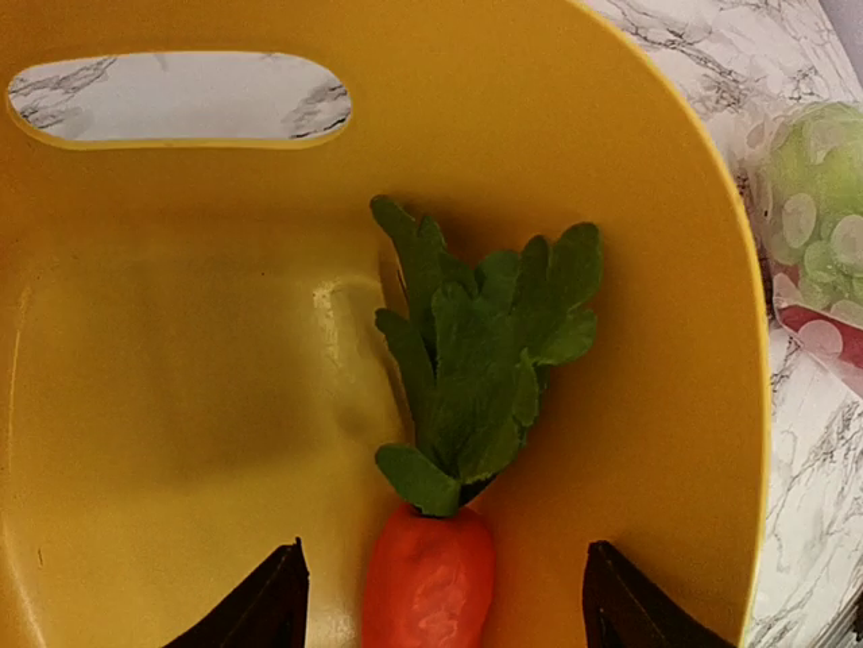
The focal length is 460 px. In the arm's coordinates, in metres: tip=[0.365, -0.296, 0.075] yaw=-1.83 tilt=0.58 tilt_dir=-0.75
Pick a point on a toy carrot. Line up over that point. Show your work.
Toy carrot: at (429, 594)
Spot straight below the gripper: (414, 529)
Error right in the picture: about 0.003 m
Error up in the picture: about -0.019 m
Picture right, in the arm's axes = (cos(yaw), sin(yaw)) = (cos(-1.83), sin(-1.83)) = (-0.256, -0.967)
Picture up, in the arm's axes = (-sin(yaw), cos(yaw)) = (0.967, -0.256)
Move = error right * picture right + error up * picture up = 0.003 * (-0.256, -0.967) + (-0.019) * (0.967, -0.256) = (-0.019, 0.002) m
New position = tip + move = (0.365, -0.296) + (-0.019, 0.002) = (0.346, -0.294) m
Length of the move = sqrt((-0.019)^2 + 0.002^2) = 0.019 m
Lined up already (within 0.02 m)? 0.019 < 0.02, so yes
